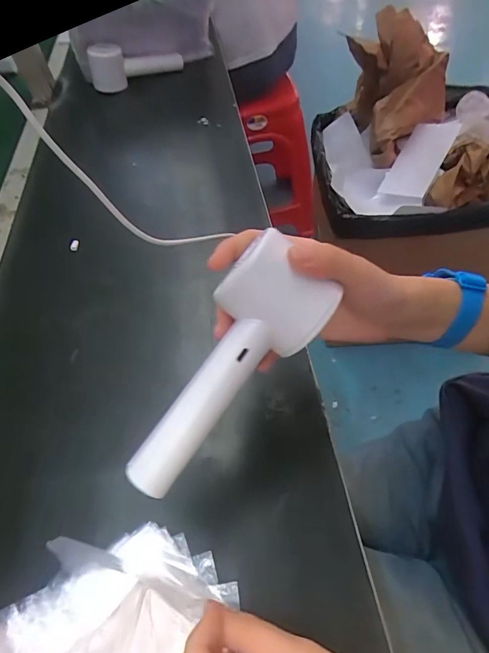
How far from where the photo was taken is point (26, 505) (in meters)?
0.33

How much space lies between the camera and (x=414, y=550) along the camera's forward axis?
0.40 meters

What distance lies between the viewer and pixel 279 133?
1138mm

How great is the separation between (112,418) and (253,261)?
0.677 ft

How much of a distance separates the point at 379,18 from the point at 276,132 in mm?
390

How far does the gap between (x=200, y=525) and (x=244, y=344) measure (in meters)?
0.16

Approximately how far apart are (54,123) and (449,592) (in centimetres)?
77.9

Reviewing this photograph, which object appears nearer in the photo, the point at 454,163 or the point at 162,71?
the point at 162,71

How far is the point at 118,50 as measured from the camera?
63.7 cm

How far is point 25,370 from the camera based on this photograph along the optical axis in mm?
363

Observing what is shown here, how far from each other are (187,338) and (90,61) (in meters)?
0.54

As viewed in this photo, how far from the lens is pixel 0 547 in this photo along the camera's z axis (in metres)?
0.31

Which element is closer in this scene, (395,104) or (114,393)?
(114,393)

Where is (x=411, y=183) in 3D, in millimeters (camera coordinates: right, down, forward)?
(381, -327, 918)

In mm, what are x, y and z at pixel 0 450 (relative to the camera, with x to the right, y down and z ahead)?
(-204, 103, 335)

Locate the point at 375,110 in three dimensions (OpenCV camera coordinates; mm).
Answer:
(317, -522, 972)

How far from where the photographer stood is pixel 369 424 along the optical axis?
102.0 cm

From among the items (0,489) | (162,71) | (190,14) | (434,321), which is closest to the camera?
(434,321)

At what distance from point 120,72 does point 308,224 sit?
2.723 ft

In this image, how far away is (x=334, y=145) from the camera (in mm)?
951

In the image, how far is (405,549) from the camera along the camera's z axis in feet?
1.31

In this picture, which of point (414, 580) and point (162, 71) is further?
point (162, 71)

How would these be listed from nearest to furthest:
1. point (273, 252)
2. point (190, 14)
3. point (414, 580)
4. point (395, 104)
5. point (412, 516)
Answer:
point (273, 252)
point (414, 580)
point (412, 516)
point (190, 14)
point (395, 104)
